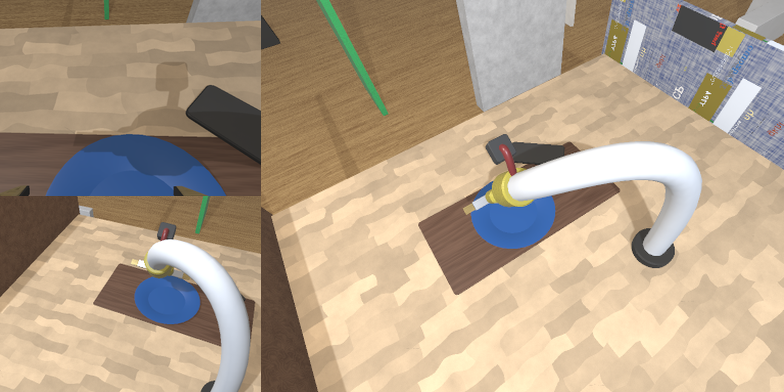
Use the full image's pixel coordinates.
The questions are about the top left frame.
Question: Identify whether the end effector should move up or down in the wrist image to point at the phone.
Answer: up

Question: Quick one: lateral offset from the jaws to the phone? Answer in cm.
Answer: 19.3 to the right

